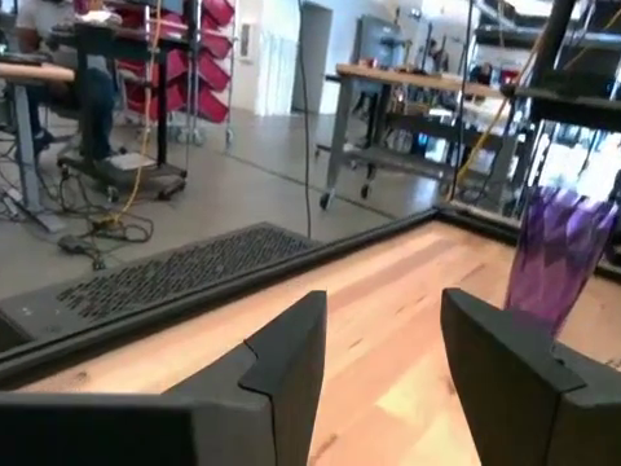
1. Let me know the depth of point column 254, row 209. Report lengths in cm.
300.6 centimeters
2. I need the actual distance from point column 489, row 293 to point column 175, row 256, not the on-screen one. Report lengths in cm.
59.3 centimeters
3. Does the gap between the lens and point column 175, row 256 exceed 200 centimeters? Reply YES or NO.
NO
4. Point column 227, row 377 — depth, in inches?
2.5 inches
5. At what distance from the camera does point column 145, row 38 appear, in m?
2.684 meters
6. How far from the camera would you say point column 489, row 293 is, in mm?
524 millimeters
